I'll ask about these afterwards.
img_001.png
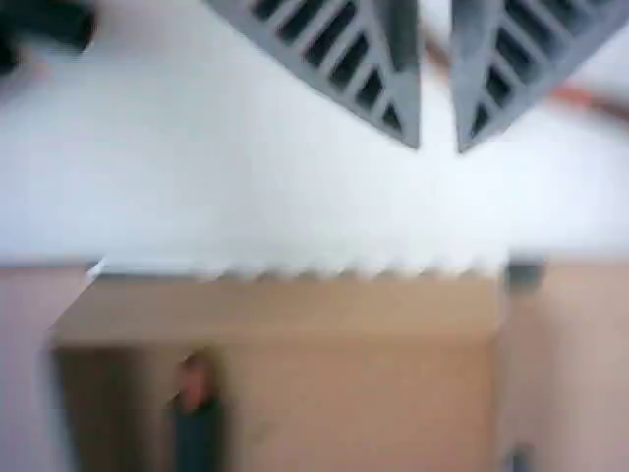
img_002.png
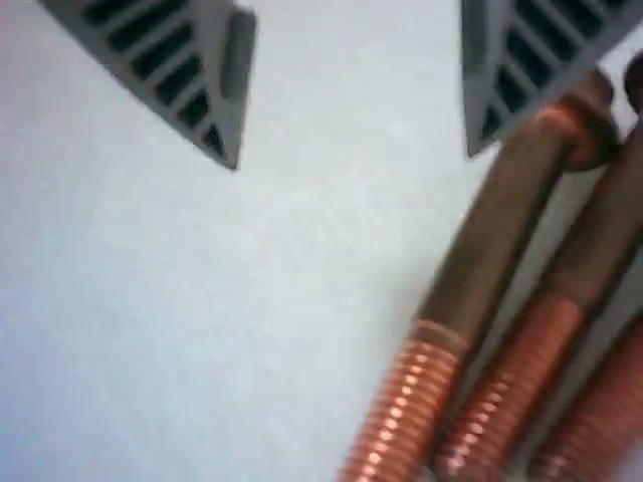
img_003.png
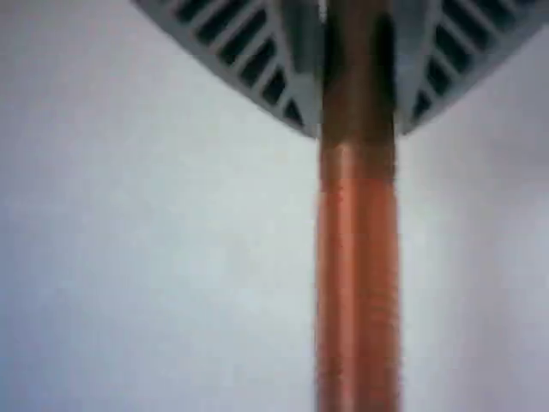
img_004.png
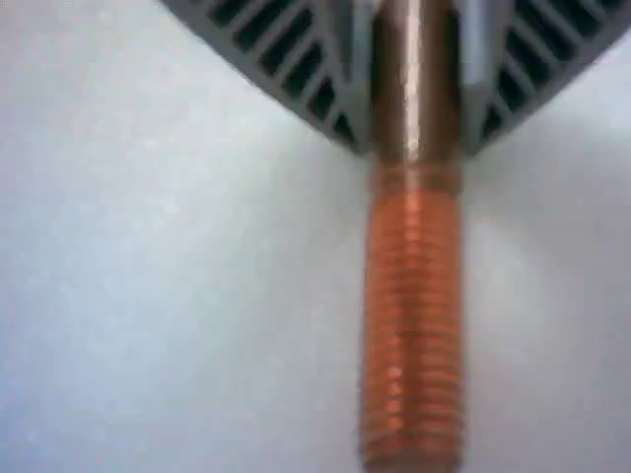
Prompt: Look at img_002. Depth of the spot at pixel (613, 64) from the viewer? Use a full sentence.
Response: The distance from the camera to the spot at pixel (613, 64) is 131 mm.

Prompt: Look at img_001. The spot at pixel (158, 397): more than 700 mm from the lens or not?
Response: nope

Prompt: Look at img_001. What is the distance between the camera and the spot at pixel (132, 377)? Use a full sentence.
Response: The z-distance from the camera to the spot at pixel (132, 377) is 293 mm.

